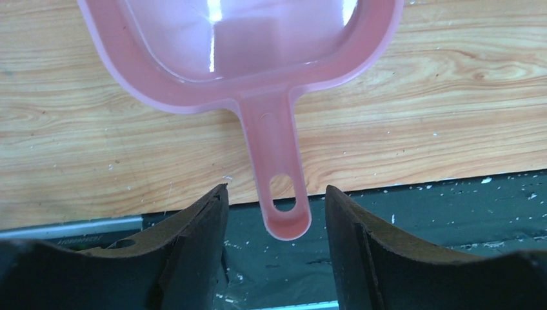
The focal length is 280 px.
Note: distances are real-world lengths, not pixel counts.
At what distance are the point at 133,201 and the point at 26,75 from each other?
9.7cm

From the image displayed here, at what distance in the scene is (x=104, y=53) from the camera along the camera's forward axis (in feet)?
0.410

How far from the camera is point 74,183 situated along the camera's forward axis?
0.626 ft

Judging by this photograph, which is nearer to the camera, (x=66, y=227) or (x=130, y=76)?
(x=130, y=76)

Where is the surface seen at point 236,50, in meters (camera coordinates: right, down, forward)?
(-0.023, -0.059, 0.153)

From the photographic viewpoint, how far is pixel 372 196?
204 millimetres

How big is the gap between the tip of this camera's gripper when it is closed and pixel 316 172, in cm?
5.3

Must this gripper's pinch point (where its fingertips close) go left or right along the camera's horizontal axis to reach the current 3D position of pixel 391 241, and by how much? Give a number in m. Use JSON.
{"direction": "right", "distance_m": 0.034}

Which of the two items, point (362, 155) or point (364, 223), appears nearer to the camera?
point (364, 223)

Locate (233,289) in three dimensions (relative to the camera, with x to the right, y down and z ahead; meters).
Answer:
(-0.039, 0.114, 0.241)

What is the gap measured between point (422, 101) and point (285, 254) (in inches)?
5.93

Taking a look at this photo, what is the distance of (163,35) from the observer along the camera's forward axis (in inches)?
5.84

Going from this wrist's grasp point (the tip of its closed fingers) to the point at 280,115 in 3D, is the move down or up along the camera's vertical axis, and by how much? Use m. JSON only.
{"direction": "up", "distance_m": 0.038}

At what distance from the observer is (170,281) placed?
0.068 meters

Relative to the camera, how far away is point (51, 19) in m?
0.143

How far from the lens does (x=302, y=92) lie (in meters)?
0.134

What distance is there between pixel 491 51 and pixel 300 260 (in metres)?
0.193

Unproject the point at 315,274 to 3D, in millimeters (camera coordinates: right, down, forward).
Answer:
(31, 99, 235)

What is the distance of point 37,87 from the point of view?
159 millimetres

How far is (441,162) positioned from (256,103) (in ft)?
0.463

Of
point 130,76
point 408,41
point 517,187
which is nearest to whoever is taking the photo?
point 130,76

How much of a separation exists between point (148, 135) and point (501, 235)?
0.922 ft

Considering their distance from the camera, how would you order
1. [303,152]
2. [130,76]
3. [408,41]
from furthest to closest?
[303,152], [408,41], [130,76]

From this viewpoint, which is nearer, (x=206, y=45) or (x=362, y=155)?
(x=206, y=45)

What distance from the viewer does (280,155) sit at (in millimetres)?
147

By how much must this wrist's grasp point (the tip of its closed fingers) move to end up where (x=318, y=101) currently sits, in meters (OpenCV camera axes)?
(0.026, -0.052, 0.020)

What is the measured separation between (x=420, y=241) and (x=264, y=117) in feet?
0.284
